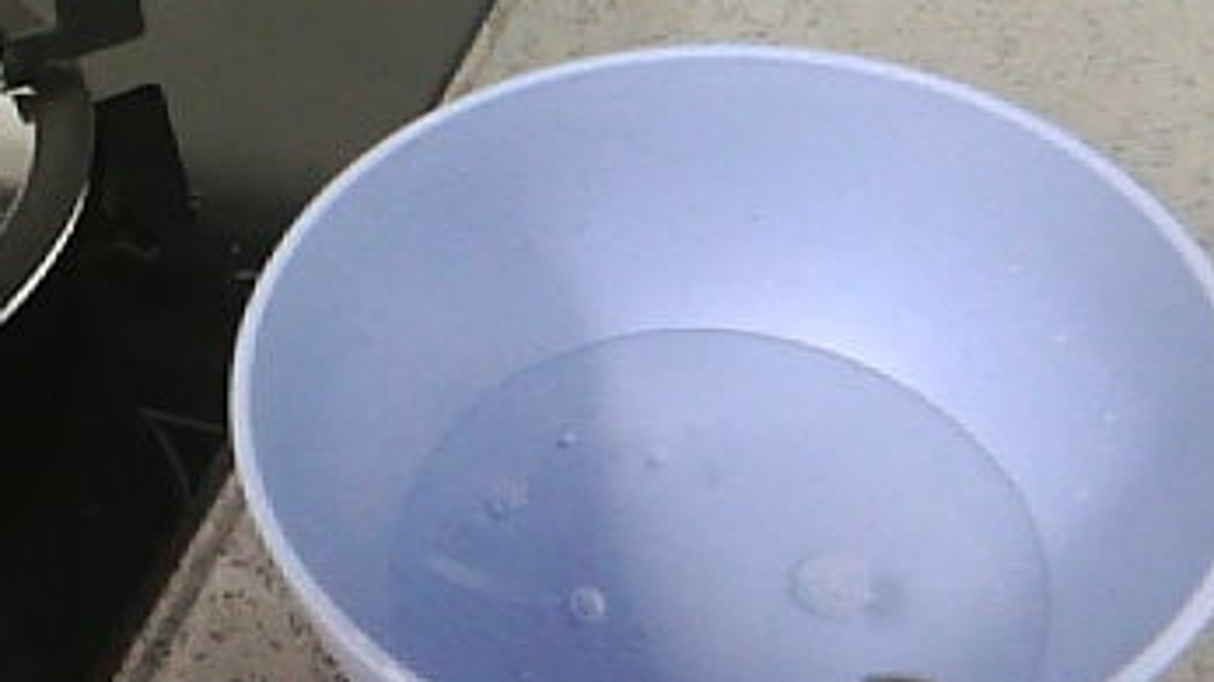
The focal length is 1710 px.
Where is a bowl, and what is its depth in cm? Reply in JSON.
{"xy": [697, 389], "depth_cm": 32.5}
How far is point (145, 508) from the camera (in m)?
0.336
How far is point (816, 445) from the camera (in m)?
0.315
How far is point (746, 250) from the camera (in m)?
0.319
